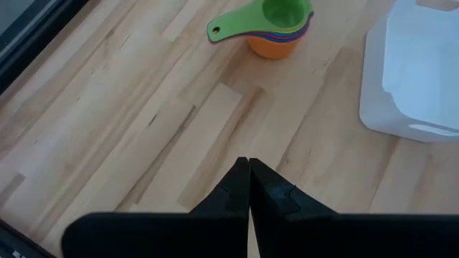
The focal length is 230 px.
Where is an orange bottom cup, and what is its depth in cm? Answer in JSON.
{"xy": [271, 50], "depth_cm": 32.8}
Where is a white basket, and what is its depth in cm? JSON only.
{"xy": [410, 82], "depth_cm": 36.0}
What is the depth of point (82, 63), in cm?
34.1
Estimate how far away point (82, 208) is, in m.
0.296
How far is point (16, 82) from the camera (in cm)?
32.9
